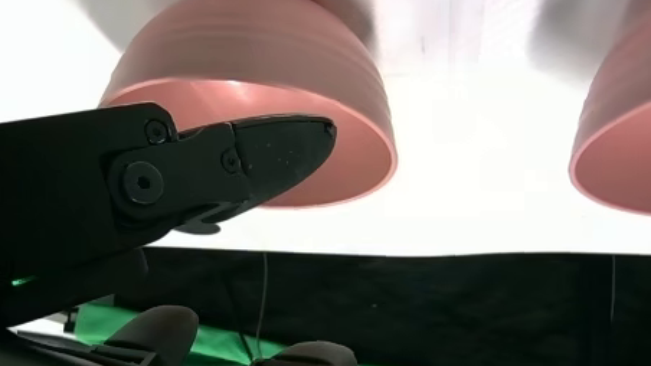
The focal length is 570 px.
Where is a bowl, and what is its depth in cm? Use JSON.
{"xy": [239, 51], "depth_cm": 17.4}
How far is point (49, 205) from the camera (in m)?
0.080
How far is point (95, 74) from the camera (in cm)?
28.6
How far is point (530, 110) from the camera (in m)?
0.274
